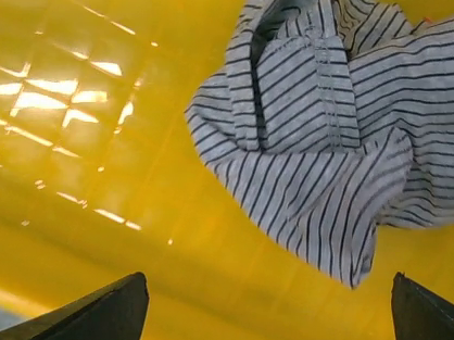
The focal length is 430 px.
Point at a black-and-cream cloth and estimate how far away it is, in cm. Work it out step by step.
Location: (342, 120)
Opposite edges: (293, 252), (414, 26)
Size in the image = √((414 - 293)² + (252 - 26)²) = 256 px
Actual size ≈ 13.7 cm
Distance = focal length · actual size / size in the image = 430 · 13.7 / 256 = 23.0 cm
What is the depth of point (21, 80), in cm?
23.8
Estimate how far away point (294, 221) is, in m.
0.216
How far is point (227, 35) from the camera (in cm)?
24.0
